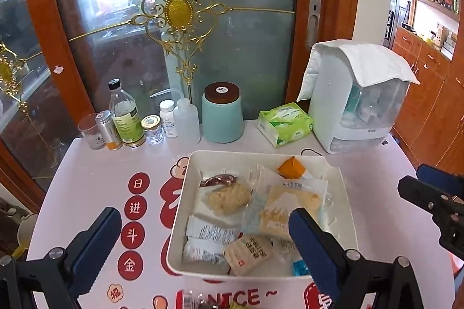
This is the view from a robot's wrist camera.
the green packet at (287, 123) camera distance: 0.50 m
the green packet at (287, 123) width, estimated: 0.10 m
the green packet at (287, 123) distance from the white tray at (210, 162): 0.23 m
